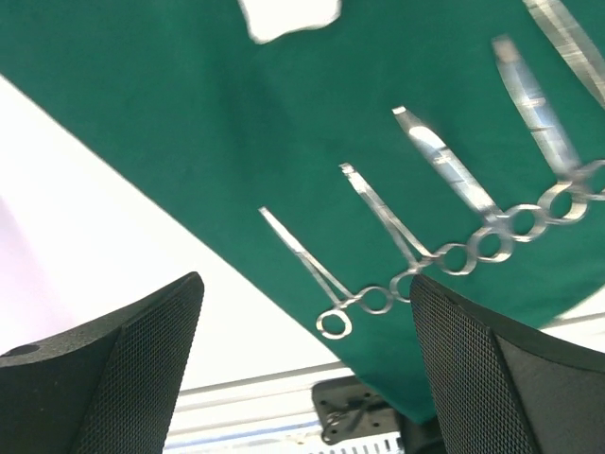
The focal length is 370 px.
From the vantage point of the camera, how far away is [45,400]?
0.198 feet

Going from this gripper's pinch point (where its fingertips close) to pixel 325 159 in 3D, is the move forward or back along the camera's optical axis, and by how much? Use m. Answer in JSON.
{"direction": "forward", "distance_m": 0.094}

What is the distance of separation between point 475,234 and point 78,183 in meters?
0.28

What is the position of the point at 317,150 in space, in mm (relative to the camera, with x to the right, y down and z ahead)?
(5, -51, 241)

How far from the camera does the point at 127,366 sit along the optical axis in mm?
87

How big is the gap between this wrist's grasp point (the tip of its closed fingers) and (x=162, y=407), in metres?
0.07

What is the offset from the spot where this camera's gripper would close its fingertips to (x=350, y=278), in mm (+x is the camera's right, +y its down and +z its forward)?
(33, 17, 132)

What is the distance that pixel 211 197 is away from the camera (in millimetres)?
256

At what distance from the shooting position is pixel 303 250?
27.2cm

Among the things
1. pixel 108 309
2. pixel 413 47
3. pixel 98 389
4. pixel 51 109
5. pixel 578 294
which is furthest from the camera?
pixel 108 309

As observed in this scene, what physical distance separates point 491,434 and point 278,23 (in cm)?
21.2

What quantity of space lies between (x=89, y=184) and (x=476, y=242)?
0.28 m

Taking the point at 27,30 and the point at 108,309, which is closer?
the point at 27,30

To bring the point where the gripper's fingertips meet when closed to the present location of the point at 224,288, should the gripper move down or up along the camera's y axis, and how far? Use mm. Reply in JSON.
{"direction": "down", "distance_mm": 25}

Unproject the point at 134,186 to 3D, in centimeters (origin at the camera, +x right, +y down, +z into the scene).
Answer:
(-12.1, -3.0, 25.5)

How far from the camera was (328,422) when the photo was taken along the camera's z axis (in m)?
0.34

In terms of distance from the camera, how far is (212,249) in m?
0.27

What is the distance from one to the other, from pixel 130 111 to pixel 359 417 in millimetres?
320

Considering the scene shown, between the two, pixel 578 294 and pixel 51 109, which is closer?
pixel 51 109

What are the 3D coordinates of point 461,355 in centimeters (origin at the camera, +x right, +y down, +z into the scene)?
(4.1, 3.4, 9.9)

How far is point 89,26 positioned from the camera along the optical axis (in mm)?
211

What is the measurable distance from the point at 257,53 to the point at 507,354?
8.01 inches

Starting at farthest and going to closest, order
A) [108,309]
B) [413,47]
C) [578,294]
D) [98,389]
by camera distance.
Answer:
1. [108,309]
2. [578,294]
3. [413,47]
4. [98,389]

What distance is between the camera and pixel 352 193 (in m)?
0.25

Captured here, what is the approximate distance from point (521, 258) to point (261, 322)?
206 mm

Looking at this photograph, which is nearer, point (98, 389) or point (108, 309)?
point (98, 389)

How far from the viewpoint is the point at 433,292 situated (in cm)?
12.2
